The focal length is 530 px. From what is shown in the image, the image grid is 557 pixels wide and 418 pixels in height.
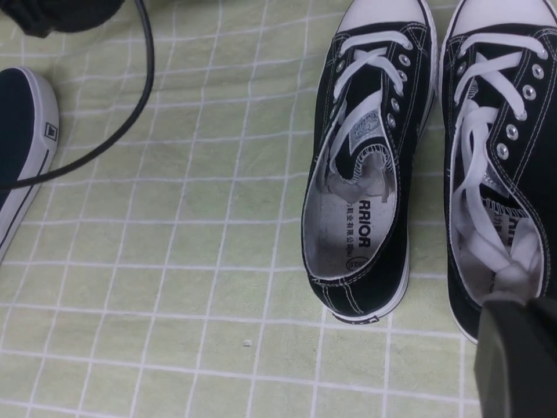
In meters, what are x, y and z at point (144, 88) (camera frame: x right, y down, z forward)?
(-0.133, -0.120, 0.536)

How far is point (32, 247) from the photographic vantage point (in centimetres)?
50.8

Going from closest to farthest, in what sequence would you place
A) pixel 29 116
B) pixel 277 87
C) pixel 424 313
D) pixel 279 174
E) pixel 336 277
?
pixel 336 277 < pixel 424 313 < pixel 279 174 < pixel 277 87 < pixel 29 116

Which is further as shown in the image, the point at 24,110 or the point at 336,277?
the point at 24,110

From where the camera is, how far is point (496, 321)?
9.5cm

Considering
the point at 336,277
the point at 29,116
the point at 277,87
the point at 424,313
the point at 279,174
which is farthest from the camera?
the point at 29,116

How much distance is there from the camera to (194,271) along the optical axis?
0.434m

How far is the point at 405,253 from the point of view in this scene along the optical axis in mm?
343

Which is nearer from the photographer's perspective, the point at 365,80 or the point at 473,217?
the point at 473,217

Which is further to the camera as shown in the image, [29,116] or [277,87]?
[29,116]

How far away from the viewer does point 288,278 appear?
0.400 meters

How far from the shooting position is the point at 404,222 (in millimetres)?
343

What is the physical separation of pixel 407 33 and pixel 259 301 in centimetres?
22.8

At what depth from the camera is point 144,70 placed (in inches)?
21.56

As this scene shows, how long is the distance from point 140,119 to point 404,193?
0.295 metres

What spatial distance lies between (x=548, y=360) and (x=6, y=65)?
0.681 meters

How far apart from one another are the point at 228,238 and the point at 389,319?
14.8 centimetres

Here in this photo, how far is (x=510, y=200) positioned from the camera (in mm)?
325

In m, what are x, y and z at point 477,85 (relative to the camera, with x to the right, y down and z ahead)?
(0.126, -0.078, 0.329)

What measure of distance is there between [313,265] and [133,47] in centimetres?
36.3

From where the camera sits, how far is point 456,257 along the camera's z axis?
0.958 feet

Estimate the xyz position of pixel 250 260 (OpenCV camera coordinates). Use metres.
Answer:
(-0.022, 0.041, 0.418)

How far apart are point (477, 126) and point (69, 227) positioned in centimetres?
37.2
